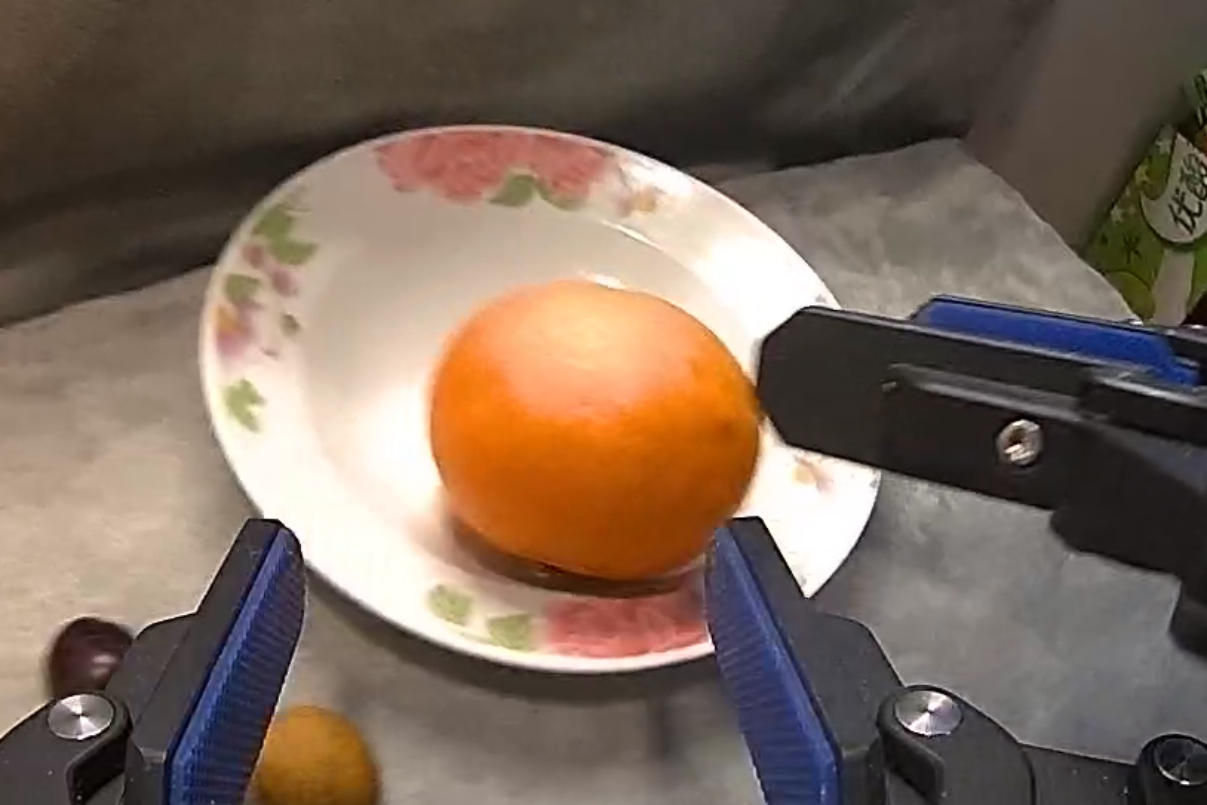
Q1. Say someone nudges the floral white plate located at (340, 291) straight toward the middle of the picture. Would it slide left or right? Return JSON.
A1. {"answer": "right"}

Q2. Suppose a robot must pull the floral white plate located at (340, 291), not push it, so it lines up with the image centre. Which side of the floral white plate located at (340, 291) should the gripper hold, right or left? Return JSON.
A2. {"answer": "right"}

